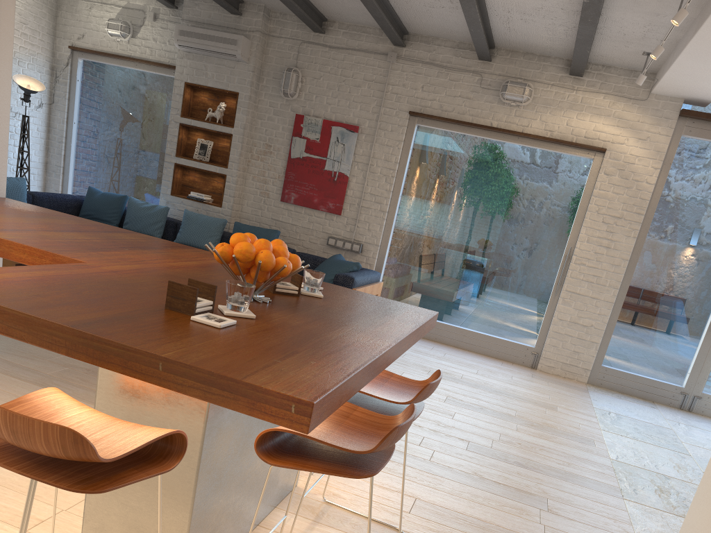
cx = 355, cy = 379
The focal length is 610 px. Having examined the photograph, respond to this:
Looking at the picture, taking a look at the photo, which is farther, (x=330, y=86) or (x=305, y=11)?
(x=330, y=86)

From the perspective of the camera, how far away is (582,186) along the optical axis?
6153 millimetres

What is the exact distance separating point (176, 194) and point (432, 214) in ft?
10.1

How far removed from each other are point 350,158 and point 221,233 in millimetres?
1643

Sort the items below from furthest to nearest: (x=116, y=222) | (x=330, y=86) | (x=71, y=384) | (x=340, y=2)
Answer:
(x=116, y=222) → (x=330, y=86) → (x=340, y=2) → (x=71, y=384)

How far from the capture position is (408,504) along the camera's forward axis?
293cm

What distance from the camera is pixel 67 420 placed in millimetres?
1511

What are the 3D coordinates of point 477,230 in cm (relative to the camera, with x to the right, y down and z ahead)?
(132, -160, 654)

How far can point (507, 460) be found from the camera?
379 cm

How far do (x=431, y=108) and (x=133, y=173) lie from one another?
3.78m

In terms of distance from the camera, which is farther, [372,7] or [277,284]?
[372,7]

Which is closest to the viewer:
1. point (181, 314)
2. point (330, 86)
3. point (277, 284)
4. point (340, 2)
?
point (181, 314)

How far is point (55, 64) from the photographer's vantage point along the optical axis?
24.3 feet

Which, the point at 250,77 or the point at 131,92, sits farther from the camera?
the point at 131,92

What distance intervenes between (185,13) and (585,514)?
6.61m

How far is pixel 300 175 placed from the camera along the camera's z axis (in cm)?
682

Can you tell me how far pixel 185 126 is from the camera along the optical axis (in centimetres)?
704

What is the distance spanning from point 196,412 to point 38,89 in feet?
22.3

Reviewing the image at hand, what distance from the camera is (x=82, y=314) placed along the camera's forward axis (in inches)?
59.2

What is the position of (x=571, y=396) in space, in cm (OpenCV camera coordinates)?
(206, 17, 577)

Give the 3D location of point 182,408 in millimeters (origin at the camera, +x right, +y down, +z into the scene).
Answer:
(-496, 84, 1740)

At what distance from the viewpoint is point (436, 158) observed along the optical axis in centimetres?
650

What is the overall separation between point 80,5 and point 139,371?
7.79 metres
